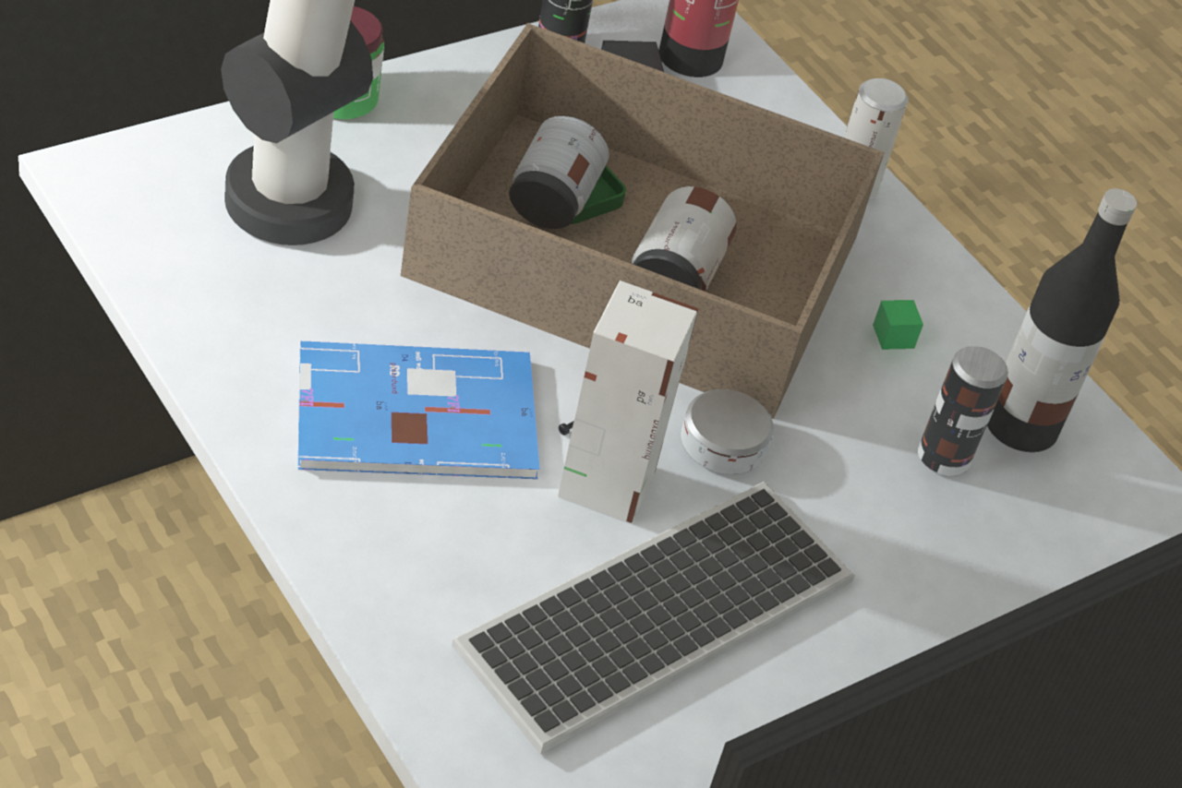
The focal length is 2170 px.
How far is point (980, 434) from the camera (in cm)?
206.3
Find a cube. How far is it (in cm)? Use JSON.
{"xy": [898, 324], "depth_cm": 218.8}
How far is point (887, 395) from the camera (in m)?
2.17
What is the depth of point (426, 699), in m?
1.83
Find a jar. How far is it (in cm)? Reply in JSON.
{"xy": [558, 172], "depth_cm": 218.2}
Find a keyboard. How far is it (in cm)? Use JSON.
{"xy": [650, 615], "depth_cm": 190.8}
